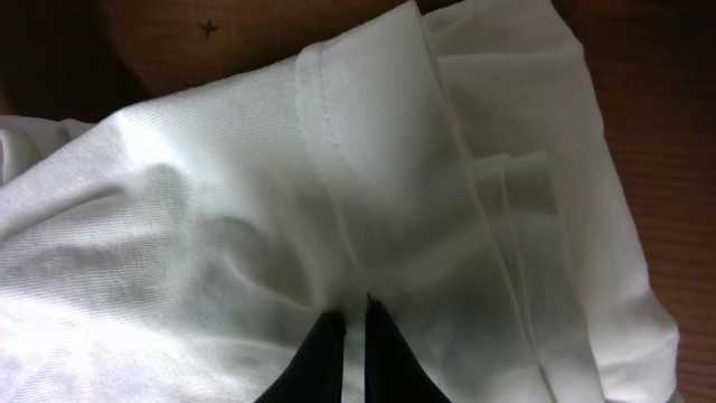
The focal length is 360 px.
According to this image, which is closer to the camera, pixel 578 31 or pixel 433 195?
pixel 433 195

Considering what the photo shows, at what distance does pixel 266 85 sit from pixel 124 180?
0.142 ft

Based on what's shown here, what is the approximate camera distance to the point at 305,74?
90 mm

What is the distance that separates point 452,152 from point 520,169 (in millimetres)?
24

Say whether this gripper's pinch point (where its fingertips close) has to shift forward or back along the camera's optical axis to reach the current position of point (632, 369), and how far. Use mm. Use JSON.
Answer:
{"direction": "forward", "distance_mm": 21}

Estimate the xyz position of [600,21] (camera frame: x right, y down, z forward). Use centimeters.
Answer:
(8.5, -6.2, 12.5)

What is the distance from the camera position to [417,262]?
0.327ft

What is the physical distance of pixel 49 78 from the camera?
0.143 m

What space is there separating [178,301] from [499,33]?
0.118 meters

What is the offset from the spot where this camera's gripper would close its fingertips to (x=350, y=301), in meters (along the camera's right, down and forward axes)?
(-0.001, -0.007, 0.004)

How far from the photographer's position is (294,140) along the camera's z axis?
0.300ft

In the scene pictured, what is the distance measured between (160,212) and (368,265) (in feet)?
0.182

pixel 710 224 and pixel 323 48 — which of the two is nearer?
pixel 323 48

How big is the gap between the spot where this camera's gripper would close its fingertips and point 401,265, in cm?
2.2

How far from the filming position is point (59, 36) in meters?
0.141

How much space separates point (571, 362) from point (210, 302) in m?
0.103

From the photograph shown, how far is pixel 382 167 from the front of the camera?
0.097 metres

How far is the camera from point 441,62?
106mm

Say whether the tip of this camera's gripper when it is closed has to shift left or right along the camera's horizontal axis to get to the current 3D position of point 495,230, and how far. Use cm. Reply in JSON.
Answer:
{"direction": "right", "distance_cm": 4.0}

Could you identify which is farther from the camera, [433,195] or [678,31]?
[678,31]

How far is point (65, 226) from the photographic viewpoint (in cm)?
9.0

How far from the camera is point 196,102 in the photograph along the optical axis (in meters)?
0.087

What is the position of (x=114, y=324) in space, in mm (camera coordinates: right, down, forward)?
(-60, 31, 90)

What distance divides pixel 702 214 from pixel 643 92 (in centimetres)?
4.9

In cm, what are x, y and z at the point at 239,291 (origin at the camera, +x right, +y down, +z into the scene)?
(-3.0, 2.4, 9.4)
